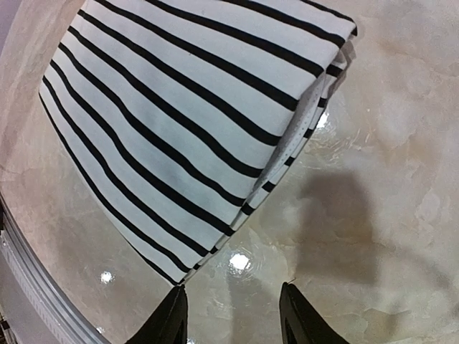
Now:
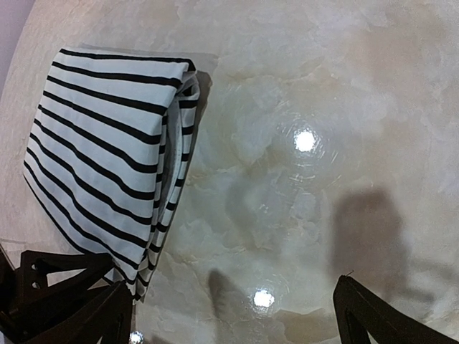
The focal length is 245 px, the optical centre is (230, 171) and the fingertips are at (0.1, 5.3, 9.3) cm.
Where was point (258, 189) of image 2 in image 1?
[391, 179]
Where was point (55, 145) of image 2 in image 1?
[98, 64]
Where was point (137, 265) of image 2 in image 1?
[206, 252]
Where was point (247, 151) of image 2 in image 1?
[389, 133]
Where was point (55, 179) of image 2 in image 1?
[89, 109]
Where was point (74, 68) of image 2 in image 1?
out of view
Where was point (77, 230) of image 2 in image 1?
[114, 184]
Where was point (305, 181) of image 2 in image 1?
[437, 183]
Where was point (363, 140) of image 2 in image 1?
out of view
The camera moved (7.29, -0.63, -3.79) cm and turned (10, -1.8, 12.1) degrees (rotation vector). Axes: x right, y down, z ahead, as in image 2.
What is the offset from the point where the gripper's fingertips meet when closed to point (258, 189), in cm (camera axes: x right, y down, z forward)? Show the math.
Match in image 1: (391, 179)
Lens distortion: too large to triangulate
Estimated depth ≈ 14.4 cm
Right of the camera = (x - centre x) * depth / focal length = (258 - 230) * 14.4 / 245 = 1.6 cm
Down from the camera = (y - centre y) * depth / focal length = (189 - 171) * 14.4 / 245 = 1.1 cm
Offset = (right, down, depth) - fingertips = (1.6, 1.1, 14.4) - (0.1, 5.3, 9.3) = (1.5, -4.2, 5.1) cm
Between the fingers? no
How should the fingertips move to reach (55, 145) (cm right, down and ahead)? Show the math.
Match in image 1: (98, 64)
Lens distortion: too large to triangulate
Estimated depth ≈ 20.5 cm
Right of the camera ≈ -17.9 cm
Down from the camera ≈ -2.6 cm
Offset = (right, down, depth) - fingertips = (-17.9, -2.6, 20.5) - (0.1, 5.3, 9.3) = (-18.0, -7.9, 11.2) cm
Between the fingers? no
